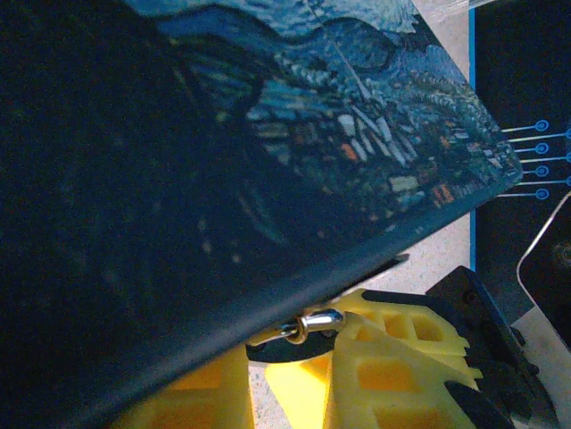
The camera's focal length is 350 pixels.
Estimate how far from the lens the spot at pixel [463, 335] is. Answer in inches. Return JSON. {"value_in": 4.9}
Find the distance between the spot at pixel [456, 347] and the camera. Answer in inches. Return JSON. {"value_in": 4.6}
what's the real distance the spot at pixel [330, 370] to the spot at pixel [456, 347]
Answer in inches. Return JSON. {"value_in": 2.8}
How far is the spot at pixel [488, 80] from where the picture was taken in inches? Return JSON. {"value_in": 24.1}
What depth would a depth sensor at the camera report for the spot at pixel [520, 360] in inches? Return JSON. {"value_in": 4.9}
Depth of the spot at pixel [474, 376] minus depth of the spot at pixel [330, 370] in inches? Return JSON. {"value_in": 1.6}
